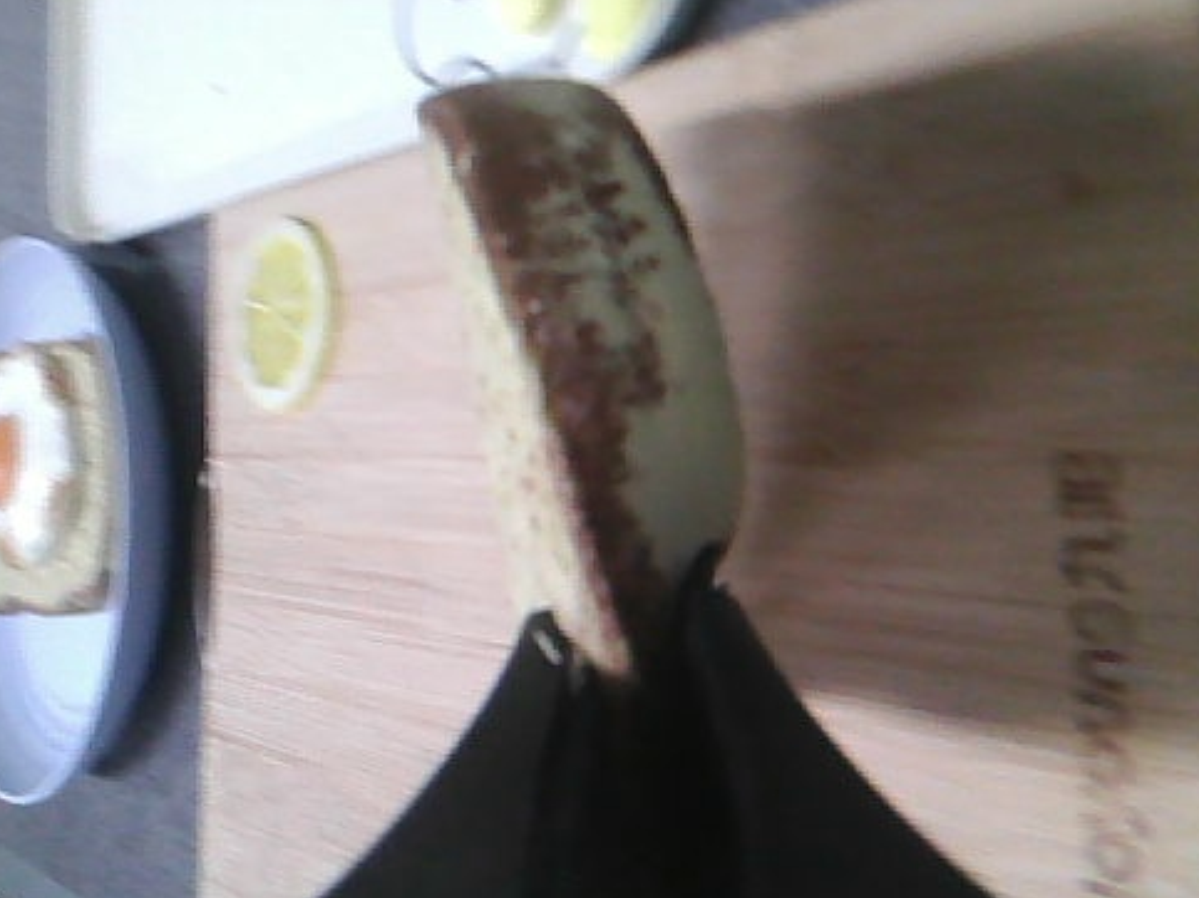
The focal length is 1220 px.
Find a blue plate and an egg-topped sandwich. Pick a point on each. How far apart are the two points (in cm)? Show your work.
Blue plate: pixel (38, 690), depth ≈ 53.7 cm
Egg-topped sandwich: pixel (38, 422), depth ≈ 48.2 cm
Gap in the image plane ≈ 12.2 cm
Depth gap = 53.7 − 48.2 = 5.5 cm
Distance = √(gap in the image plane² + depth gap²) = √(12.2² + 5.5²) = 13.4 cm
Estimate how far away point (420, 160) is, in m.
0.337
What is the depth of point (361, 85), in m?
0.386
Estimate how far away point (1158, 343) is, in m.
0.191
